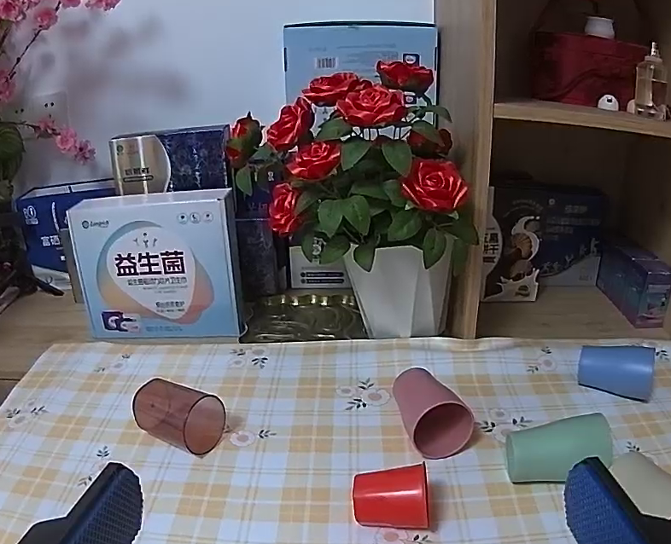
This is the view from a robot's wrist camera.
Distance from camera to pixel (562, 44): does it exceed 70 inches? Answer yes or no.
No.
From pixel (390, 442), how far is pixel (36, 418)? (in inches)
18.4 inches.
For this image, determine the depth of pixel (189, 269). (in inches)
32.0 inches.
